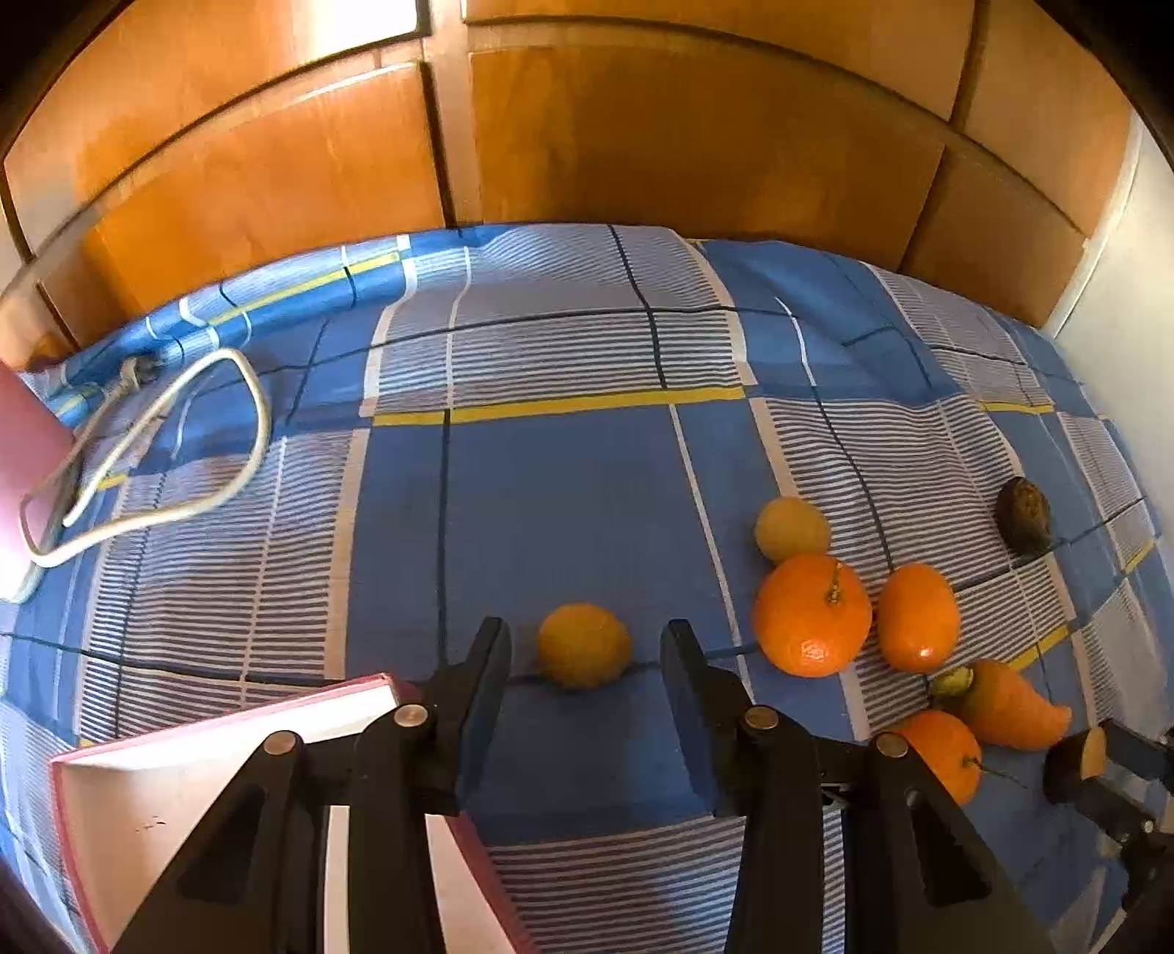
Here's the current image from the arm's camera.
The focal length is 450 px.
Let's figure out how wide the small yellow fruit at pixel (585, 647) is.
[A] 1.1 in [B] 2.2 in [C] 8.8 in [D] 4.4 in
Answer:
[A]
